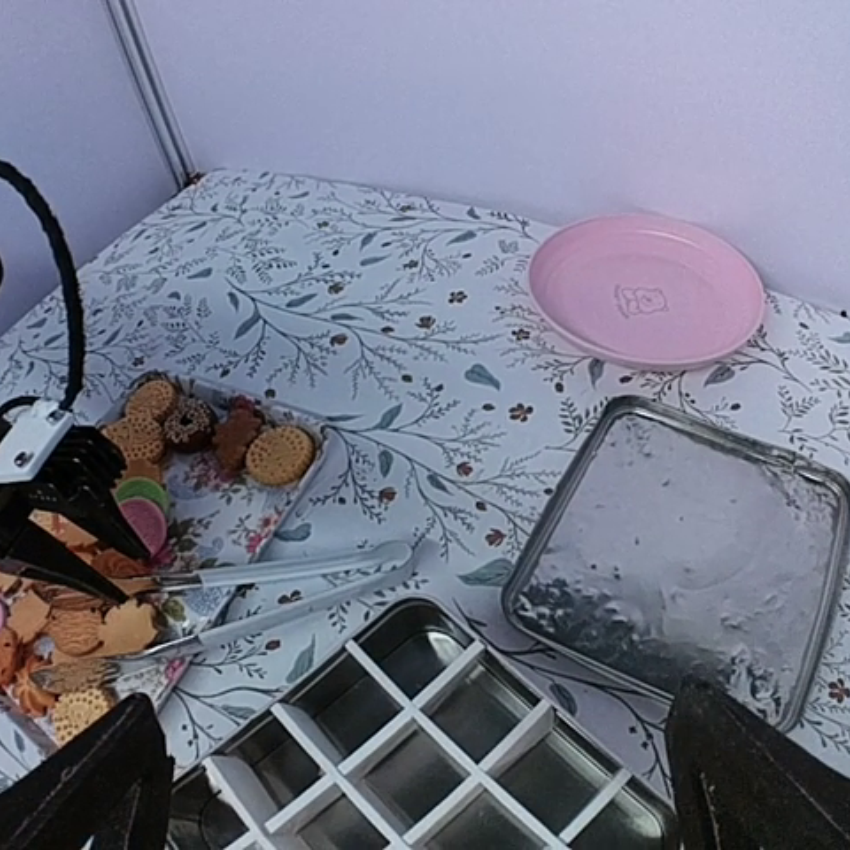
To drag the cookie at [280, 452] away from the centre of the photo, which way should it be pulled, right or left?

left

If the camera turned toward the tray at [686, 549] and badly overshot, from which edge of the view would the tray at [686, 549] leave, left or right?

left

